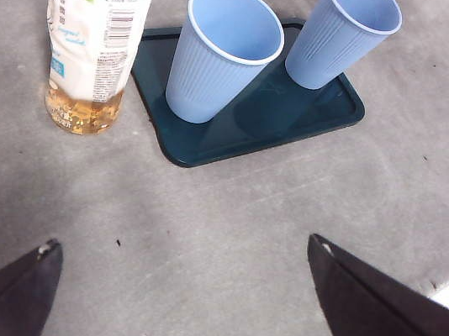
From the fingertips, how would one move along the gripper's axes to arrive at the label, in mm?
Answer: left by 52 millimetres, then up by 75 millimetres, then forward by 135 millimetres
how much left or right till im lined up with the cup @ column 233, row 35
In mm, please.
Answer: right by 42 millimetres
Along the approach direction, how far is the cup @ column 233, row 35 past the fingertips, in mm?
Answer: 266 millimetres
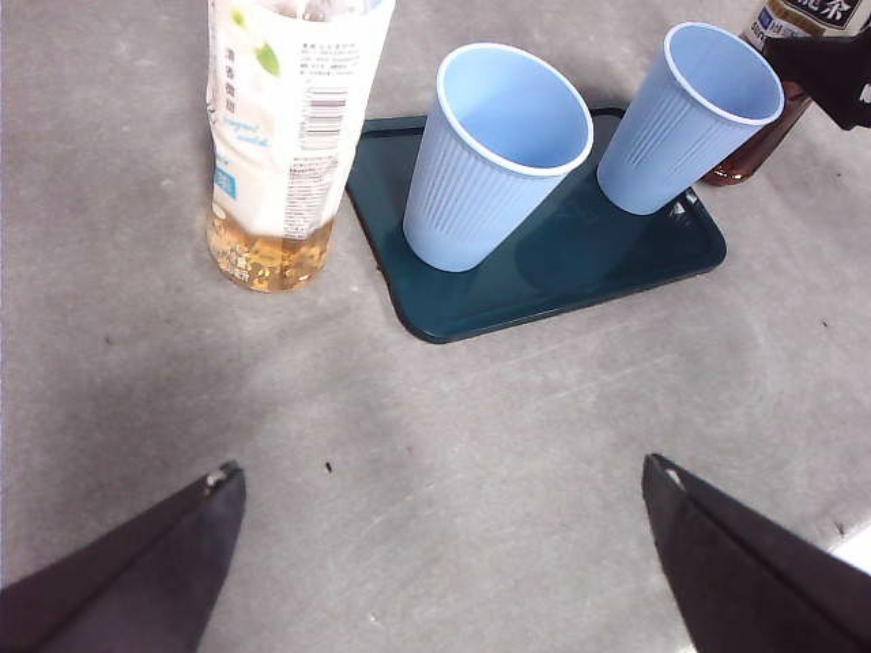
From the fingertips, how would one move along the gripper's axes to arrive at the bottle @ column 291, row 61, in mm?
Answer: left by 54 millimetres, then up by 82 millimetres, then forward by 128 millimetres
how much left or right till im lined up with the cup @ column 509, row 125
In mm, please.
Answer: right by 35 millimetres
Along the approach direction, how far is the tray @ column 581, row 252 past the fingertips, in mm?
Answer: 324 millimetres
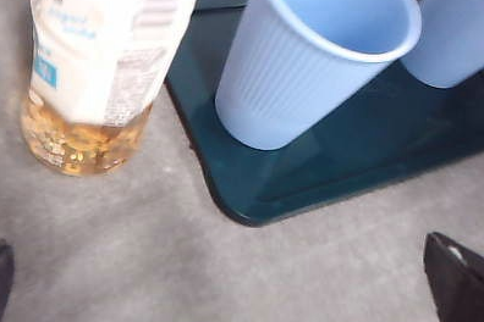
From the fingertips, how would one move along the gripper's axes to arrive at the cup @ column 331, row 14, in mm?
Answer: right by 62 millimetres, then up by 16 millimetres, then forward by 213 millimetres
how much left or right till im lined up with the tray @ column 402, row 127
In mm, please.
Answer: right by 129 millimetres
Along the approach direction, how far is the tray past the fingertips, in mm?
Answer: 267 millimetres
